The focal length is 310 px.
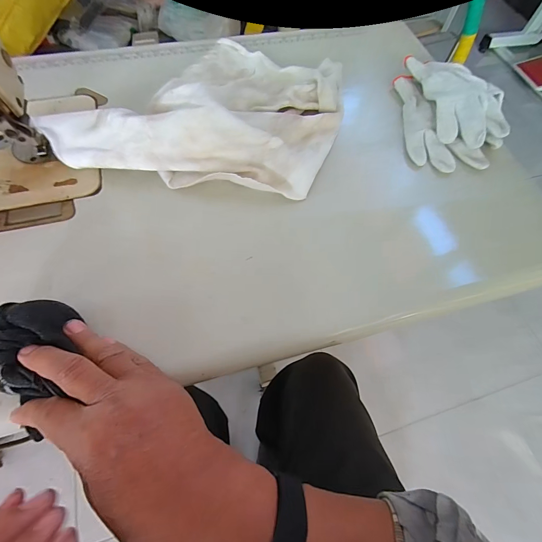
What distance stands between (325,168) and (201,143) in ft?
0.500

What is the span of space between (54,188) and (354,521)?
0.438m

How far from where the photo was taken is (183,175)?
0.367 meters

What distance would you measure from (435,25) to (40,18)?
1.765m

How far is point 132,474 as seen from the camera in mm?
191

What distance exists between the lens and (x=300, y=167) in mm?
355

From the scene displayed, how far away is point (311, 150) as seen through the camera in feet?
1.229

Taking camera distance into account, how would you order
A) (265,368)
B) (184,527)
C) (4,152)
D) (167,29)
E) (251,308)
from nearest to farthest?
(184,527) → (251,308) → (4,152) → (265,368) → (167,29)

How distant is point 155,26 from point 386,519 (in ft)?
4.941

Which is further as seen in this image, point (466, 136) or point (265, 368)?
point (265, 368)

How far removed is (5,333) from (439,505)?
0.349 m

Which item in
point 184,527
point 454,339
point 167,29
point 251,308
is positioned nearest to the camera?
point 184,527

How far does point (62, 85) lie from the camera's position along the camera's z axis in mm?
431

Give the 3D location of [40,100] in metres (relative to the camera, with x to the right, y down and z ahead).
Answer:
(-0.311, -0.229, 0.416)

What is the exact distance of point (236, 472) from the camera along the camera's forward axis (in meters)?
0.218

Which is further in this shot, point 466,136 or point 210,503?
point 466,136

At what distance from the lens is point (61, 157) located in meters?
0.356

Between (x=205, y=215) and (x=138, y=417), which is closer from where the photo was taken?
(x=138, y=417)

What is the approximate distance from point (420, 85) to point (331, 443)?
0.557 metres

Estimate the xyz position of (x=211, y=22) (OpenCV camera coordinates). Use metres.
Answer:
(-0.199, -0.831, 1.032)

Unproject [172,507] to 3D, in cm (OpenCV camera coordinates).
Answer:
(-6.2, 14.9, 19.5)

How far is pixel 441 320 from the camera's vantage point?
1670mm

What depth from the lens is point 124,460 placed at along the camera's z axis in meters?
0.192
